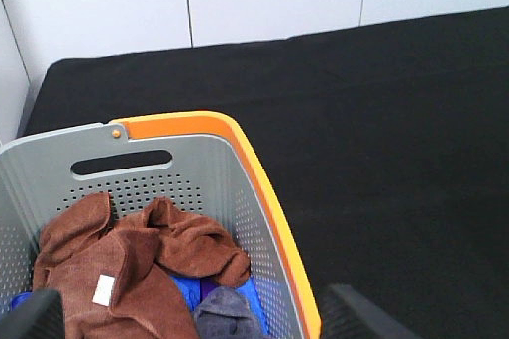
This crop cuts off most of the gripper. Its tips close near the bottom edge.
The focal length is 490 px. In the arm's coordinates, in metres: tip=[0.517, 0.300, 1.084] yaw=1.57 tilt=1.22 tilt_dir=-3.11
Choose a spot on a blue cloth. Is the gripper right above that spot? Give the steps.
Blue cloth: at (187, 291)
Where the gripper would land: below the picture
Gap right in the picture ≈ -0.022 m
Gap up in the picture ≈ 0.245 m
Picture right, in the arm's axes = (cos(yaw), sin(yaw)) = (cos(1.57), sin(1.57)) = (0.001, 1.000)
Picture up, in the arm's axes = (-sin(yaw), cos(yaw)) = (-1.000, 0.001)
Move = gap right × picture right + gap up × picture up = -0.022 × (0.001, 1.000) + 0.245 × (-1.000, 0.001) = (-0.245, -0.022) m
New position = tip + move = (0.517, 0.300) + (-0.245, -0.022) = (0.272, 0.278) m
Distance to move = √((-0.245)² + (-0.022)²) = 0.246 m
Lined up (within 0.02 m)? 0.246 ≥ 0.02, so no
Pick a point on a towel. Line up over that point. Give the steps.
Towel: at (134, 335)
Where the gripper would land: below the picture
Gap right in the picture ≈ -0.064 m
Gap up in the picture ≈ 0.165 m
Picture right, in the arm's axes = (cos(yaw), sin(yaw)) = (cos(1.57), sin(1.57)) = (0.001, 1.000)
Picture up, in the arm's axes = (-sin(yaw), cos(yaw)) = (-1.000, 0.001)
Move = gap right × picture right + gap up × picture up = -0.064 × (0.001, 1.000) + 0.165 × (-1.000, 0.001) = (-0.165, -0.064) m
New position = tip + move = (0.517, 0.300) + (-0.165, -0.064) = (0.352, 0.236) m
Distance to move = √((-0.165)² + (-0.064)²) = 0.177 m
Lined up to begin with (within 0.02 m)? 0.177 ≥ 0.02, so no
